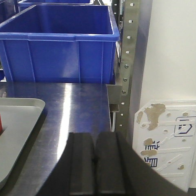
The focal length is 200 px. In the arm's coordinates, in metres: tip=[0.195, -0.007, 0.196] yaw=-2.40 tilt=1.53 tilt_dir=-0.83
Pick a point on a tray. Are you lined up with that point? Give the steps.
Tray: pixel (25, 122)
Going straight down, the gripper lands at: (94, 141)
Gap right in the picture ≈ -0.133 m
Gap up in the picture ≈ 0.236 m
Picture right, in the arm's axes = (cos(yaw), sin(yaw)) = (cos(-2.40), sin(-2.40)) = (-0.737, -0.675)
Picture up, in the arm's axes = (-sin(yaw), cos(yaw)) = (0.675, -0.737)
Move = gap right * picture right + gap up * picture up = -0.133 * (-0.737, -0.675) + 0.236 * (0.675, -0.737) = (0.257, -0.084) m
Goal = tip + move = (0.195, -0.007) + (0.257, -0.084) = (0.452, -0.091) m
Distance to move = sqrt(0.257^2 + (-0.084)^2) = 0.270 m
Lined up (within 0.02 m)? 0.270 >= 0.02, so no
